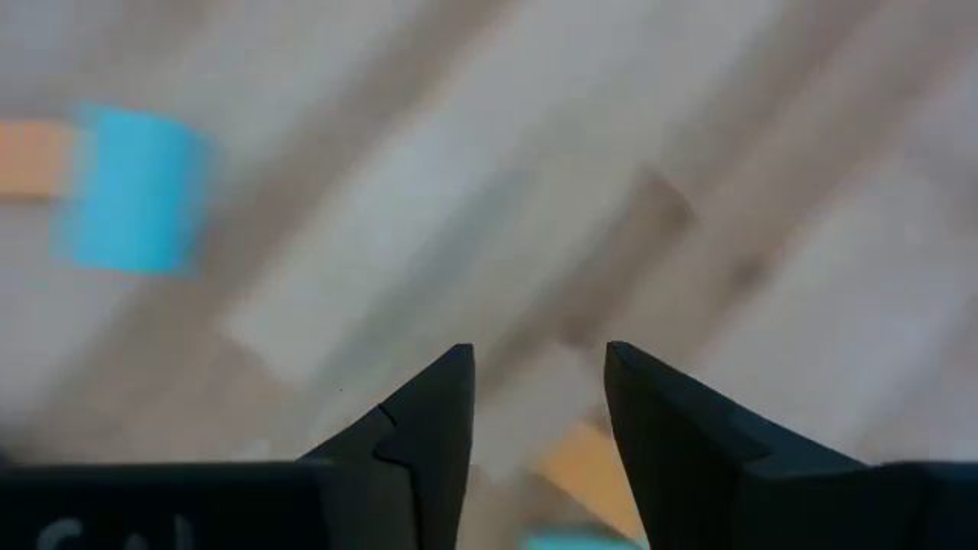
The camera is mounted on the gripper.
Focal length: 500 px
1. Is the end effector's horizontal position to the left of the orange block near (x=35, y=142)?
no
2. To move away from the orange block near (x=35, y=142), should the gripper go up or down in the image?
down
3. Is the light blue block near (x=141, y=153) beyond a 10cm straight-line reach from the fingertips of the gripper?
yes
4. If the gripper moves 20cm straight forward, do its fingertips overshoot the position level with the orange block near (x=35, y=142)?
yes
